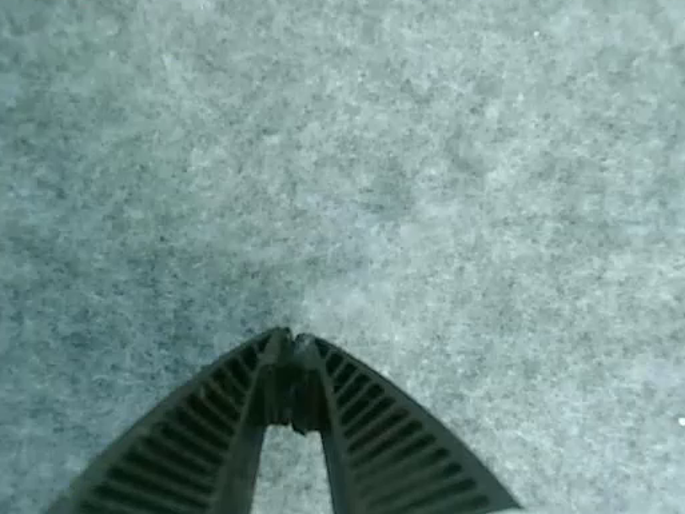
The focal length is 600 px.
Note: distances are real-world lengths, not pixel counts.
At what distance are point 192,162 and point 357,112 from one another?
0.042m

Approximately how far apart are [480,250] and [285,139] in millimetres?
55

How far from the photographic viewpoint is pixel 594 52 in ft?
0.507

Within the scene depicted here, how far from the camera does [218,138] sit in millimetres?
145

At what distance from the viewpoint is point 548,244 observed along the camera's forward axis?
148 mm

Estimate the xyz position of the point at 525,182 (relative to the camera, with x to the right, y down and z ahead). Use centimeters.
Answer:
(4.5, -1.9, 14.9)

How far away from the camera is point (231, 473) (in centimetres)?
8.8

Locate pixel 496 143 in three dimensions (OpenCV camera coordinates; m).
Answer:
(0.038, -0.028, 0.150)

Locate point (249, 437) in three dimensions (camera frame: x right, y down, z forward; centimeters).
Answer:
(-1.5, 2.9, 9.8)

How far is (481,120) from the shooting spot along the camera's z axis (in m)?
0.150

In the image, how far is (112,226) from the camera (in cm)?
14.2

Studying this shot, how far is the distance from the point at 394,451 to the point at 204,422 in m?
0.030

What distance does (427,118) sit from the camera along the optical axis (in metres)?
0.149

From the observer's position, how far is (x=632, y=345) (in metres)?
0.146

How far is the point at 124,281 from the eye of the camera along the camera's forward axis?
140 millimetres

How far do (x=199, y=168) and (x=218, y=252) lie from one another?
21 millimetres

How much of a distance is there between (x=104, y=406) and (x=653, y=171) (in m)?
0.143

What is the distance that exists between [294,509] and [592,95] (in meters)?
0.124
